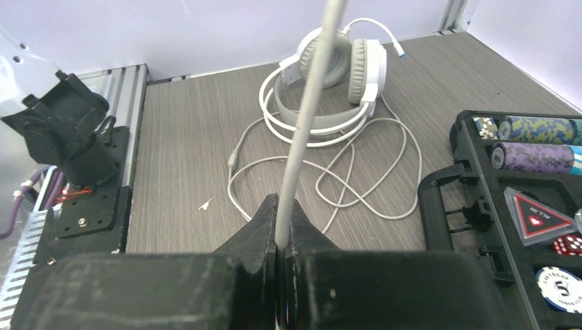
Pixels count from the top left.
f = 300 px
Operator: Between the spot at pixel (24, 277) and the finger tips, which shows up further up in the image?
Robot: In the image, the finger tips appear further up.
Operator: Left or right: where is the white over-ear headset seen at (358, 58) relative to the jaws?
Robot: Right!
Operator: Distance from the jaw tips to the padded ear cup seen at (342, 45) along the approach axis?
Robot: 39.0 centimeters forward.
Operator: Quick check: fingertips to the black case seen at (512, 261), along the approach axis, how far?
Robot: 2.7 centimeters or so.
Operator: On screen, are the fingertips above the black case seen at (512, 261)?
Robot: Yes.
